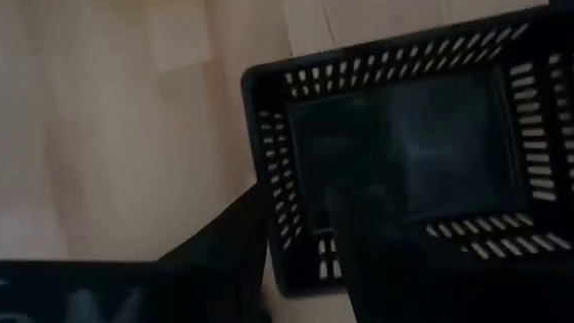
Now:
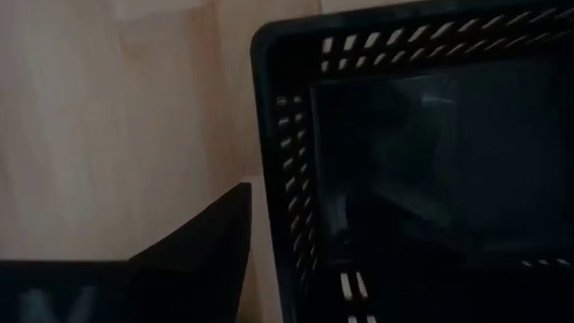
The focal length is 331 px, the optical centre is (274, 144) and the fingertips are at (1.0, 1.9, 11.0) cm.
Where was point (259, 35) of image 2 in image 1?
[245, 75]
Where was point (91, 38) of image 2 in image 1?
[139, 85]
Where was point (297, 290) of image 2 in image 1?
[282, 250]
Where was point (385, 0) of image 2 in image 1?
[335, 45]
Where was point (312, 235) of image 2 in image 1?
[295, 210]
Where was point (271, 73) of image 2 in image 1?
[254, 97]
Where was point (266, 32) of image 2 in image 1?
[249, 72]
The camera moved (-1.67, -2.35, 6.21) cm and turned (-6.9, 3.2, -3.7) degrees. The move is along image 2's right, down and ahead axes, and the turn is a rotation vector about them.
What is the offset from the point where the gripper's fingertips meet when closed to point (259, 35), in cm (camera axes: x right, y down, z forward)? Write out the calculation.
Same point in image 1: (245, 75)
Lens distortion: small
Without the rotation = (245, 75) rotated by (6.9, -3.2, 3.7) degrees = (231, 29)
Disparity in x = 231 - 259 = -28 px
Pixels from centre = 231 - 274 = -43 px
Depth = (focal length * move right - pixels from centre * move ahead) / disparity = (331 * (-1.67) - (-43) * 6.21) / (-28) = (-552.77 - (-267.03)) / (-28) = -285.74 / (-28) = 10.2 cm
Right of the camera = (x - centre x) * depth / focal length = (259 - 274) * 10.2 / 331 = -0.5 cm
Down from the camera = (y - centre y) * depth / focal length = (35 - 144) * 10.2 / 331 = -3.4 cm
Offset = (right, down, depth) - fingertips = (-0.5, -3.4, 10.2) - (1.0, 1.9, 11.0) = (-1.5, -5.3, -0.8) cm
Would closing now pinch that exact spot? no
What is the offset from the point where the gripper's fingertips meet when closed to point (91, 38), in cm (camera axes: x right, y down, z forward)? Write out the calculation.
Same point in image 1: (139, 85)
Lens distortion: small
Without the rotation = (139, 85) rotated by (6.9, -3.2, 3.7) degrees = (118, 31)
Disparity in x = 118 - 91 = 27 px
Pixels from centre = 118 - 274 = -156 px
Depth = (focal length * move right - pixels from centre * move ahead) / disparity = (331 * (-1.67) - (-156) * 6.21) / 27 = (-552.77 - (-968.76)) / 27 = 415.99 / 27 = 15.4 cm
Right of the camera = (x - centre x) * depth / focal length = (91 - 274) * 15.4 / 331 = -8.5 cm
Down from the camera = (y - centre y) * depth / focal length = (38 - 144) * 15.4 / 331 = -4.9 cm
Offset = (right, down, depth) - fingertips = (-8.5, -4.9, 15.4) - (1.0, 1.9, 11.0) = (-9.5, -6.8, 4.4) cm
Would closing now pinch that exact spot? no
